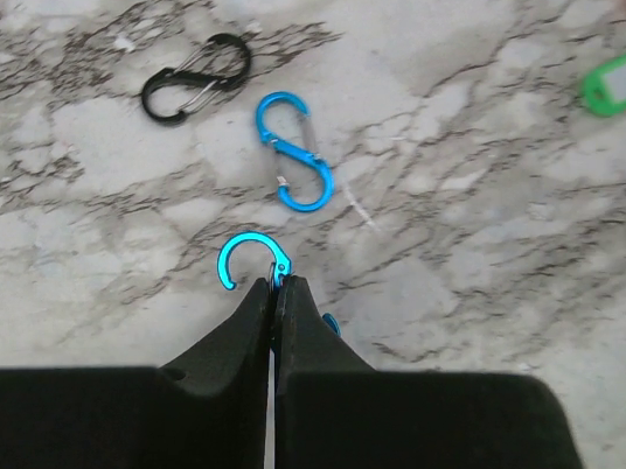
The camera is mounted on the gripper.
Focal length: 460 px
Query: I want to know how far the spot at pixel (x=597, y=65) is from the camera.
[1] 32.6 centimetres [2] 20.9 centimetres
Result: [2] 20.9 centimetres
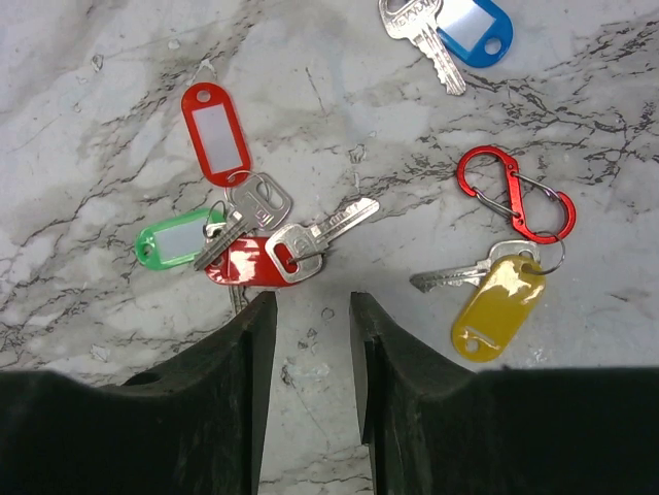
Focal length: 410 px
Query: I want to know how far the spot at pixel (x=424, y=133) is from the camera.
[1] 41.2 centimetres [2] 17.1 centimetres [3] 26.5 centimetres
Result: [2] 17.1 centimetres
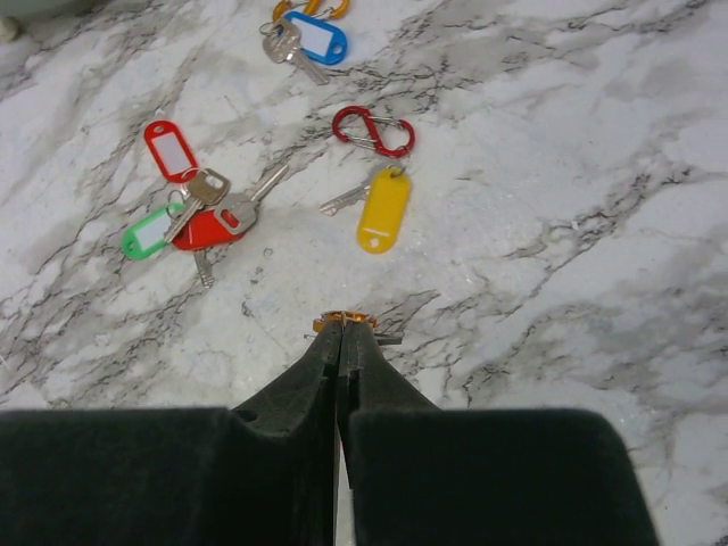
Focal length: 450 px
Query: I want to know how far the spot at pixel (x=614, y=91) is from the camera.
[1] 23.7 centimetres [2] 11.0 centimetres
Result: [1] 23.7 centimetres
